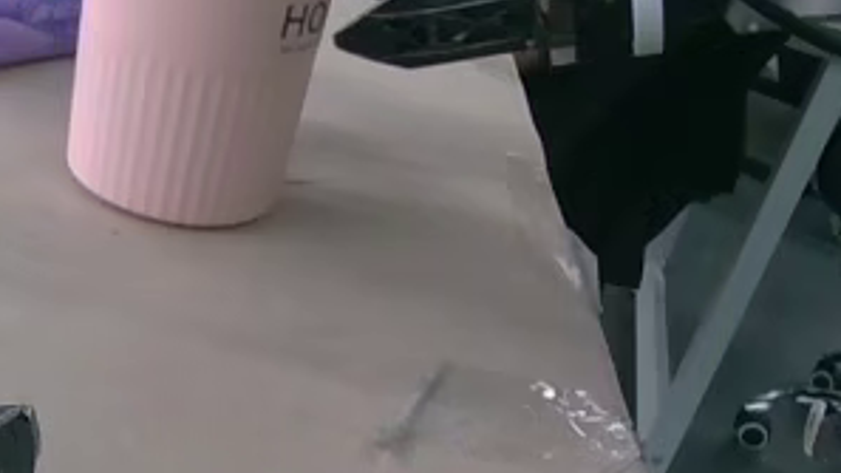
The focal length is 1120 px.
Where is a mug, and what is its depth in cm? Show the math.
Location: (199, 49)
Endpoints: (79, 22), (307, 81)
Apparent size = √((307 - 79)² + (81 - 22)²) = 236 px
Real size ≈ 7.1 cm
Distance from the camera = focal length × real size / apparent size = 1120 × 7.1 / 236 = 33.7 cm
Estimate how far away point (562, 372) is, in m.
0.343
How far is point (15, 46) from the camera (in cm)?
42.7
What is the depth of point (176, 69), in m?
0.332
